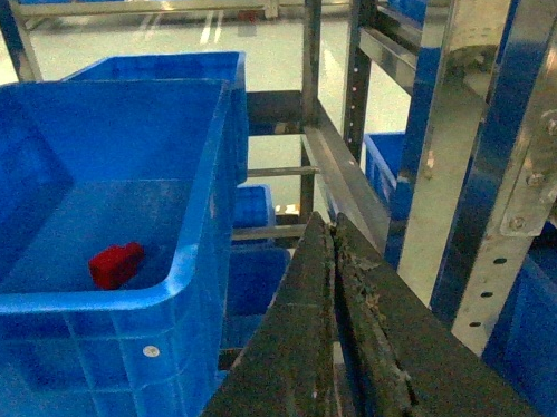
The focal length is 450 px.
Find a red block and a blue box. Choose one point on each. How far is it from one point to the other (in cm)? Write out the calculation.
Red block: pixel (113, 267), depth ≈ 47.9 cm
Blue box: pixel (46, 174), depth ≈ 68.5 cm
Gap across the image ≈ 20.3 cm
Depth gap = 68.5 - 47.9 = 20.6 cm
Total distance = √(gap across the image² + depth gap²) = √(20.3² + 20.6²) = 28.9 cm
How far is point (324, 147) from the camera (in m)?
0.879
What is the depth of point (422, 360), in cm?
6.2
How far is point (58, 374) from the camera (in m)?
0.274
